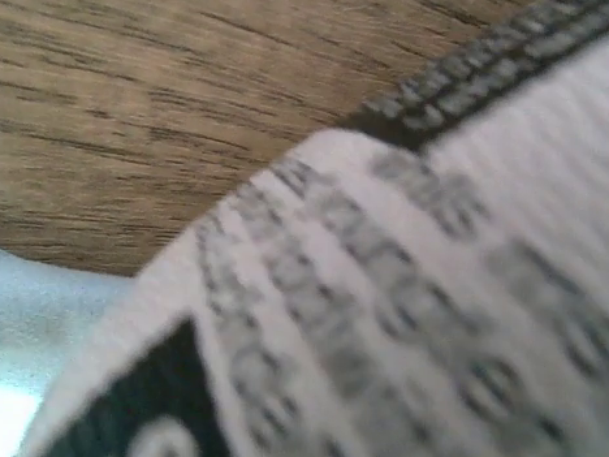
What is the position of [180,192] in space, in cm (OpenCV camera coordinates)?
(-2.0, -0.6, 8.2)

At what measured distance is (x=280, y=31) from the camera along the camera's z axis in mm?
76

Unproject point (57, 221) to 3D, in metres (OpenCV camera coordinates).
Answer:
(-0.037, -0.001, 0.077)

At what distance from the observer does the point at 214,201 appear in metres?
0.085

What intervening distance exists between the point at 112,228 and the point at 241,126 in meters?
0.026

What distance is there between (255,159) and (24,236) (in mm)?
37

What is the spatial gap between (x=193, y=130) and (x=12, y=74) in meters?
0.024

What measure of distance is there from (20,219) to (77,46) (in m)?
0.026

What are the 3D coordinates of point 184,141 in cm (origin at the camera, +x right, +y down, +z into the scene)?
(-1.8, -1.3, 7.9)

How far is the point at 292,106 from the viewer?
82 mm

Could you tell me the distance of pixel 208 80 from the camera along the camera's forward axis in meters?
0.076

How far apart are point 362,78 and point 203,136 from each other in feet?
0.089

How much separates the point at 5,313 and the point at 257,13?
0.190 ft

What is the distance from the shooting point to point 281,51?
7.8cm

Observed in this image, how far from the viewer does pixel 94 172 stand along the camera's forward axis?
76 mm

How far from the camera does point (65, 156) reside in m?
0.074

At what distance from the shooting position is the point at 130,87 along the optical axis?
73 millimetres

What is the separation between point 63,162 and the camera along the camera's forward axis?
0.074 m
